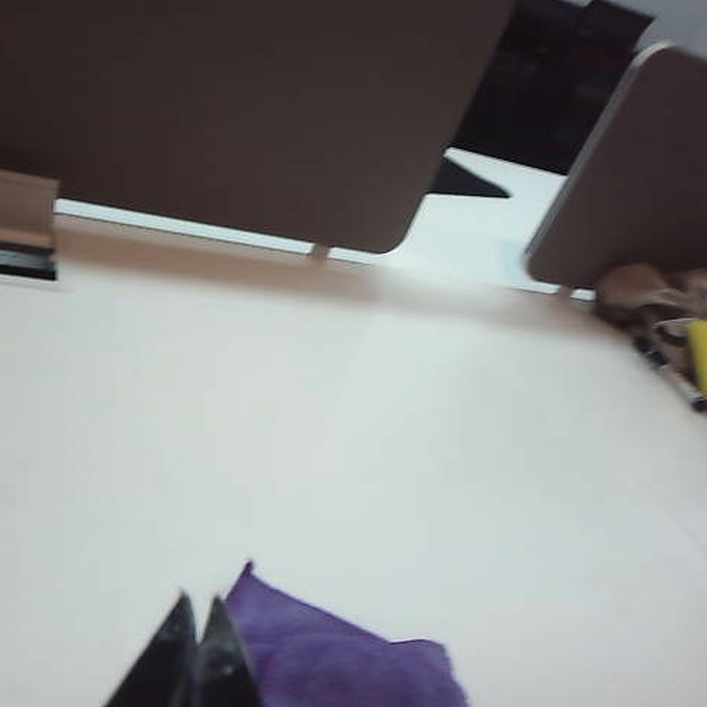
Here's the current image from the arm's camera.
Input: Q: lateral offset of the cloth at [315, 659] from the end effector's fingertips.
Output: right 1.3 in
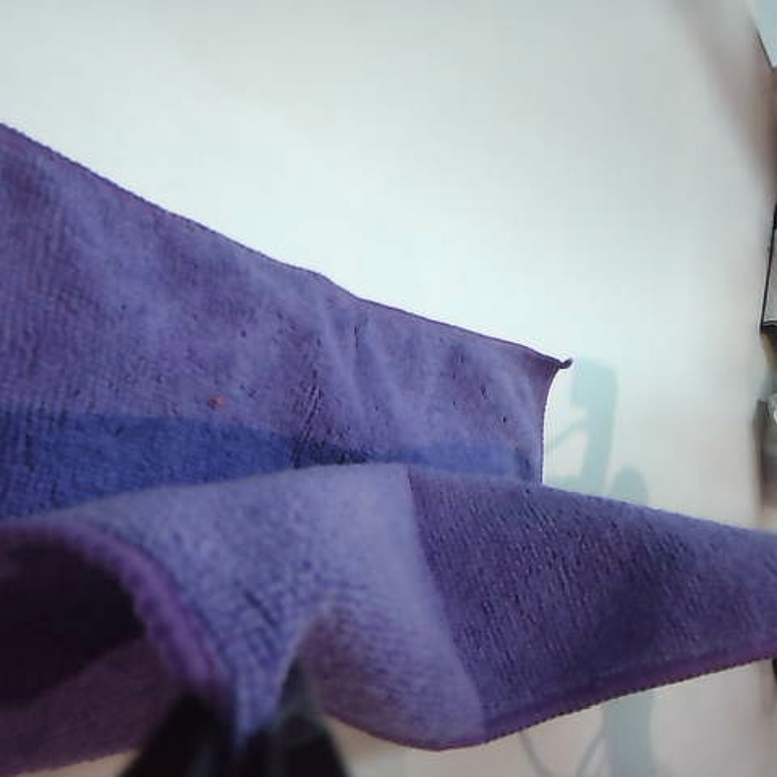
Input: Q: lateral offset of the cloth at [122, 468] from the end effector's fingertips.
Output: left 1.6 in
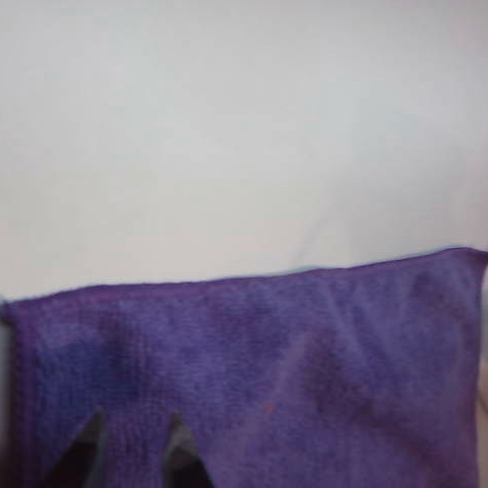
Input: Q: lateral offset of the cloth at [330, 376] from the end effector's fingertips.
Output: right 2.7 in
